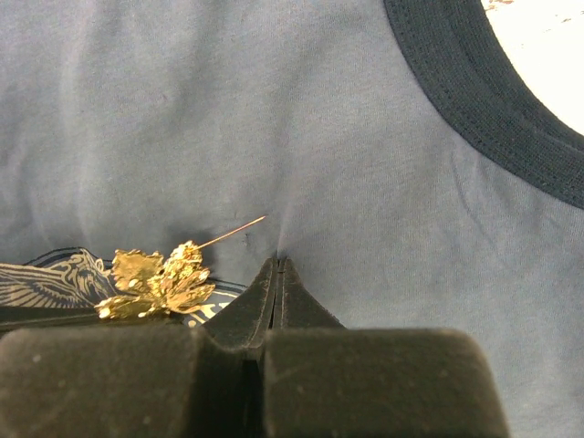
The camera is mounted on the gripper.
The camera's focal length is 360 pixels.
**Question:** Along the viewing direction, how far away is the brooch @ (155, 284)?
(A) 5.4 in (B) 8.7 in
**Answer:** (A) 5.4 in

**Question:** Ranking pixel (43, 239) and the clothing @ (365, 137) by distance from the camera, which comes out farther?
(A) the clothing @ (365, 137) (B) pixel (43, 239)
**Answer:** (B) pixel (43, 239)

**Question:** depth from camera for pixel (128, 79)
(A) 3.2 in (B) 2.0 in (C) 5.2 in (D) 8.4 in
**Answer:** (C) 5.2 in

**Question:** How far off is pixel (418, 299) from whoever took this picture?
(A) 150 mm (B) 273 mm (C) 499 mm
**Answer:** (A) 150 mm

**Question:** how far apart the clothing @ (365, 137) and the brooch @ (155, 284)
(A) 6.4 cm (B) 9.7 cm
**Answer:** (B) 9.7 cm

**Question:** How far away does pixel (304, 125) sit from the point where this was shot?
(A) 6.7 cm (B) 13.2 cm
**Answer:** (B) 13.2 cm

